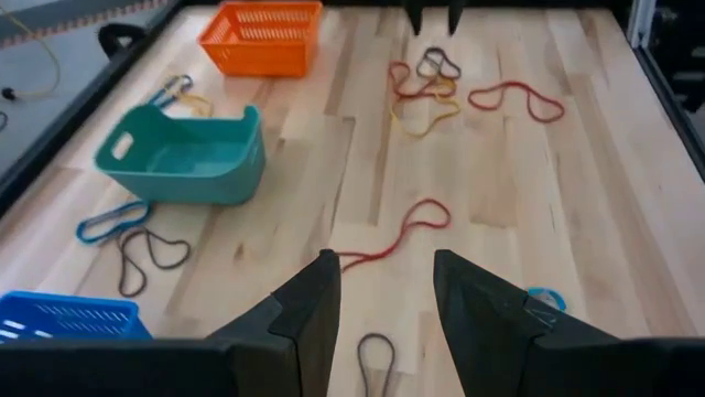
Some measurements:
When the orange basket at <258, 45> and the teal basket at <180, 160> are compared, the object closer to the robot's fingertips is the teal basket.
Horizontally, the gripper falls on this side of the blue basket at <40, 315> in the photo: right
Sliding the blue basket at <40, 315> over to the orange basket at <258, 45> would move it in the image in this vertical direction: up.
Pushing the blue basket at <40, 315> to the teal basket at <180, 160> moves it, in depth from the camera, farther
